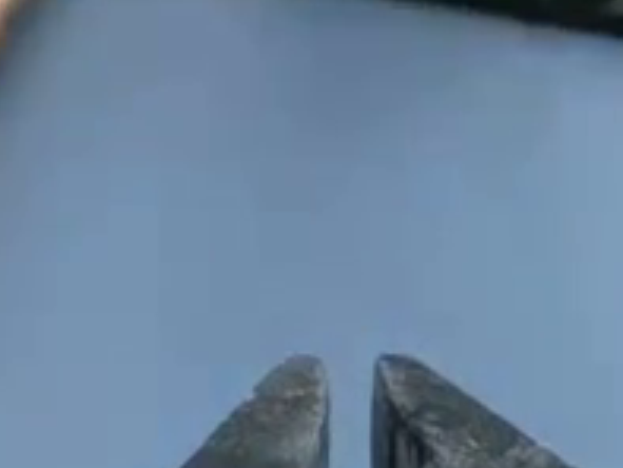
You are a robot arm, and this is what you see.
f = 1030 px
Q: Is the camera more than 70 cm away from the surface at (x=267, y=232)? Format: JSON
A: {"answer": false}
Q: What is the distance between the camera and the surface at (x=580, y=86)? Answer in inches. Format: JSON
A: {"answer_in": 22.9}
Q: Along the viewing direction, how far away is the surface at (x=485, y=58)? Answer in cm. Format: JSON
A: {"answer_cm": 59.2}
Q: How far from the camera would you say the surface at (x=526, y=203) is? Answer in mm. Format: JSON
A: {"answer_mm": 497}
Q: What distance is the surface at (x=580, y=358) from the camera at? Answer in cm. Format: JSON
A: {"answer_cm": 42.7}
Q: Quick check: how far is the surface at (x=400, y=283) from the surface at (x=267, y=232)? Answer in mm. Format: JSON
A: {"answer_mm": 63}
